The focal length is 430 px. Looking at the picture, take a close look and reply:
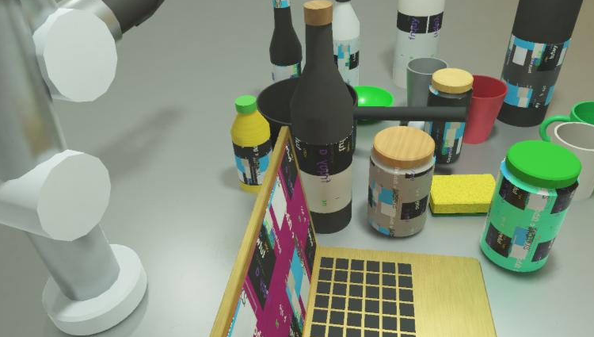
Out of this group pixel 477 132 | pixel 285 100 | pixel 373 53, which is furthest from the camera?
pixel 373 53

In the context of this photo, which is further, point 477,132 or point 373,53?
point 373,53

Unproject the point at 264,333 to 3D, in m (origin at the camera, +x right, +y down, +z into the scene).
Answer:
(-0.026, 0.132, 0.342)

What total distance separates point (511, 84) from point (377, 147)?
370 millimetres

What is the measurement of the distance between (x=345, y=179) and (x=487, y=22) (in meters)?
0.89

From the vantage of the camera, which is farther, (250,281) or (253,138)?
(253,138)

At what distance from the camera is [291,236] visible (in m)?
0.43

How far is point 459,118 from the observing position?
59.4 cm

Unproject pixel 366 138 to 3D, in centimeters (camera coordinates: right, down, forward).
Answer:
(12.5, -5.5, 77.1)

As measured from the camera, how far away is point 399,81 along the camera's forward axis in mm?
911

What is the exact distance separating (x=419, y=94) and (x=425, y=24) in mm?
166

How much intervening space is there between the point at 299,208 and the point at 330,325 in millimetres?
132

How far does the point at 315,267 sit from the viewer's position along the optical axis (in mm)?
533

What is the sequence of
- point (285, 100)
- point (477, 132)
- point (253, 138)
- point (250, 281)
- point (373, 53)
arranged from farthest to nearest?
point (373, 53) > point (285, 100) > point (477, 132) > point (253, 138) > point (250, 281)

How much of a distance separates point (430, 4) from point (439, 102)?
0.27 m

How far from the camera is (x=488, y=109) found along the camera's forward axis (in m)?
0.68

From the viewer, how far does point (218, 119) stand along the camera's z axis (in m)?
0.86

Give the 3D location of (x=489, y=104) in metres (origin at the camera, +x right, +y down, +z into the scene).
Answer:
(0.306, -0.102, 0.675)

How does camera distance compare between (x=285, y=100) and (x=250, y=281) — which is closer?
(x=250, y=281)

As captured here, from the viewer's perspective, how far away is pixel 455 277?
0.51m

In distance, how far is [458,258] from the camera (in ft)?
1.74

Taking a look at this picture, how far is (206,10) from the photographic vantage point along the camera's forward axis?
144.0cm

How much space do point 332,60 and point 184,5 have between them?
1.21 meters
